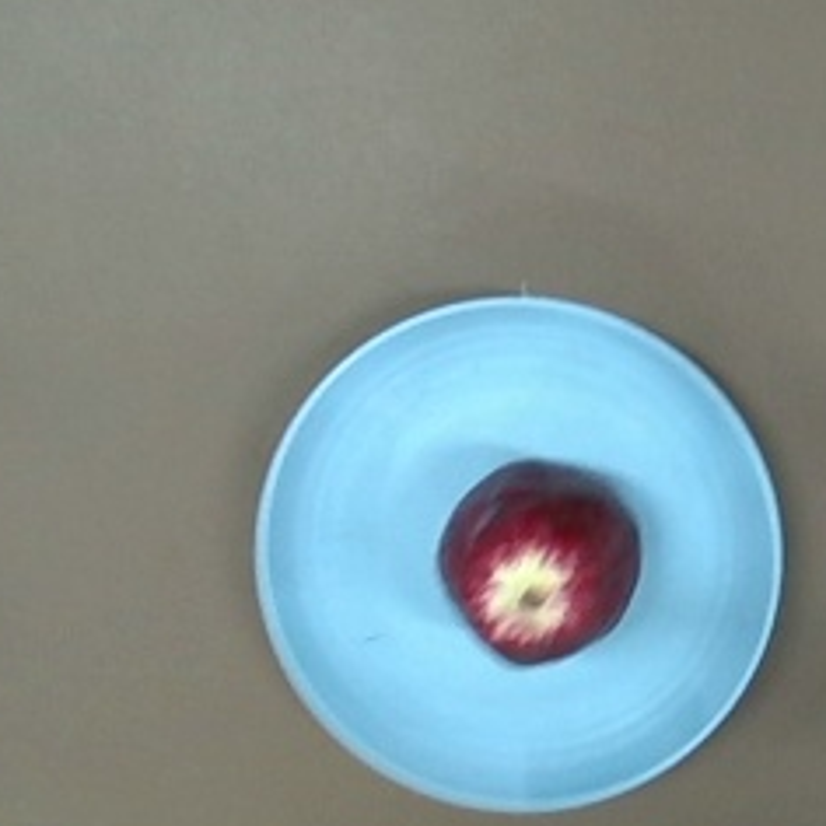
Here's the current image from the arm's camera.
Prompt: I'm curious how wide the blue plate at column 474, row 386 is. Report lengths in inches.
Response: 7.8 inches

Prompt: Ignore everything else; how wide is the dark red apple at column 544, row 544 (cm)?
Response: 6.8 centimeters

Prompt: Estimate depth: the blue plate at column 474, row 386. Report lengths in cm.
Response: 52.5 centimeters

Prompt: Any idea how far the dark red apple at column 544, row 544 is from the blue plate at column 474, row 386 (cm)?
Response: 9.4 centimeters

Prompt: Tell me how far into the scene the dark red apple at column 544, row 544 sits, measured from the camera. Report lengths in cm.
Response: 45.4 centimeters

